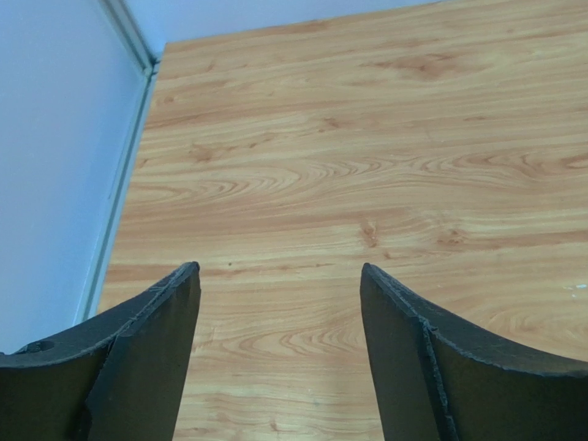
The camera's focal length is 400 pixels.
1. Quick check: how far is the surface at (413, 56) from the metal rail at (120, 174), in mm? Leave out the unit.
467
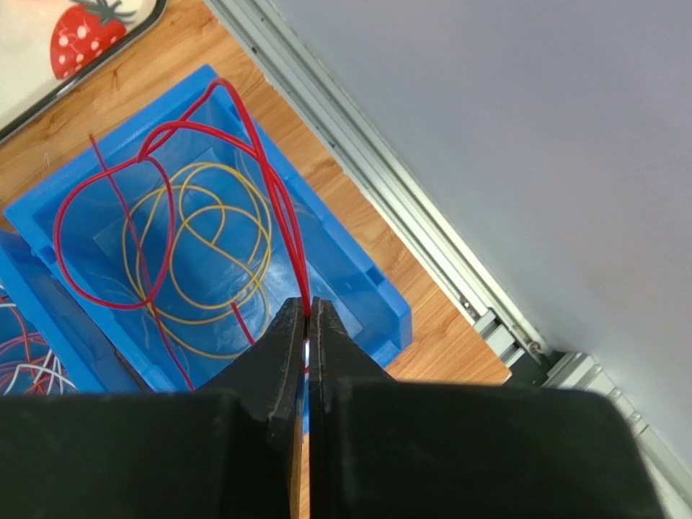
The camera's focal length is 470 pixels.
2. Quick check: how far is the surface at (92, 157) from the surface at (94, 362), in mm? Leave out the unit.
123
